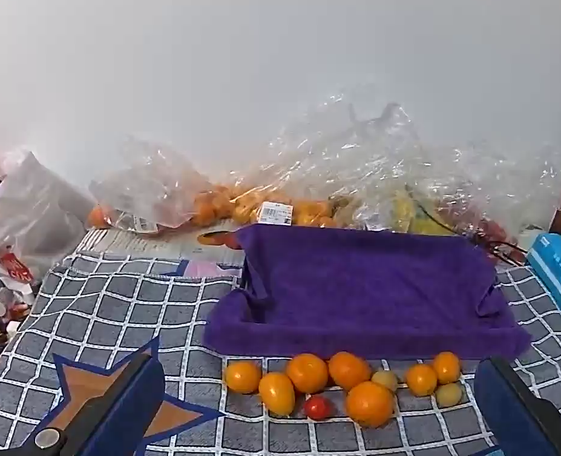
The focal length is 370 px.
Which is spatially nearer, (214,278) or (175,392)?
(175,392)

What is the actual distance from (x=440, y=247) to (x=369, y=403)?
31.4 centimetres

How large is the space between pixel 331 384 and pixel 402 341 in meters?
0.089

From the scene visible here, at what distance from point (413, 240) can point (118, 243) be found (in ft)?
1.486

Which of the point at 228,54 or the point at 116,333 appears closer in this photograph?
the point at 116,333

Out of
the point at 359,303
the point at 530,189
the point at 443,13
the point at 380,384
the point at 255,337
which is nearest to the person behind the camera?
the point at 380,384

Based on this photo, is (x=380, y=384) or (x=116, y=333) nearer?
(x=380, y=384)

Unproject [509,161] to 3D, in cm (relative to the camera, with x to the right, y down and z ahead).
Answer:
(45.0, -13.9, 63.4)

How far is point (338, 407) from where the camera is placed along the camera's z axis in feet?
1.049

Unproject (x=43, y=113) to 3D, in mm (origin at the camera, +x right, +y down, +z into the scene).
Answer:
(-467, -227, 598)

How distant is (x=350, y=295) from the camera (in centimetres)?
46.1

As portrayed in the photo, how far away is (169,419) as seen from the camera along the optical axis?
29.8 centimetres

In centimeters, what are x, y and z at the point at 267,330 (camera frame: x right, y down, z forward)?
(-1.4, 10.2, 36.3)

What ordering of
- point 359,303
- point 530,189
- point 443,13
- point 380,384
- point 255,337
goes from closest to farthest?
point 380,384
point 255,337
point 359,303
point 443,13
point 530,189

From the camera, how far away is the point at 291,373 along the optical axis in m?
0.332

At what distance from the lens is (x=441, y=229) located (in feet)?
1.835

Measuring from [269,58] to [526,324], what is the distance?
22.10 inches

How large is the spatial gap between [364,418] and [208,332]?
0.589 ft

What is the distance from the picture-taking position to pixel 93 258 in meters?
0.493

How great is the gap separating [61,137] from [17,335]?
420mm

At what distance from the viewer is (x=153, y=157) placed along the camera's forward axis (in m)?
0.466

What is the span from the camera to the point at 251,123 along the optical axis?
24.44 inches

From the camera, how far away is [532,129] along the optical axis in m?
0.603
